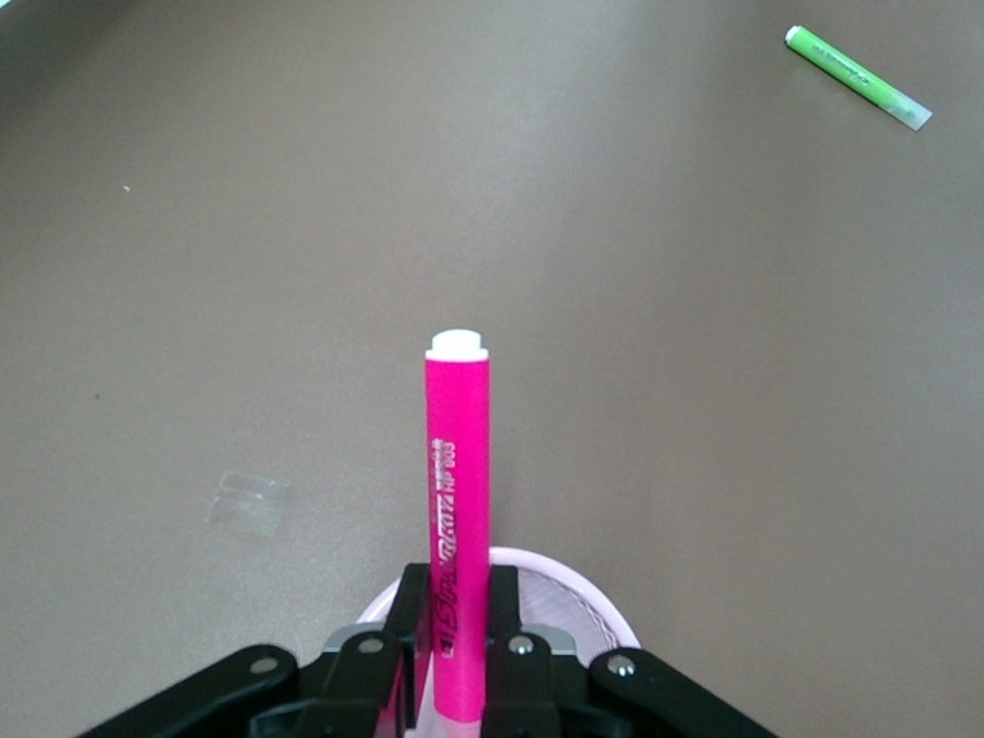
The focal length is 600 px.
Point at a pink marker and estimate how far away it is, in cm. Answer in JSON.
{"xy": [455, 372], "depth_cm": 13.5}
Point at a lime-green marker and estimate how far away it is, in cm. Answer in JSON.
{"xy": [811, 46], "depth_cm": 47.8}
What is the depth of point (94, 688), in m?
0.22
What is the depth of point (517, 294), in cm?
33.2
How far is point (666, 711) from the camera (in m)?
0.10
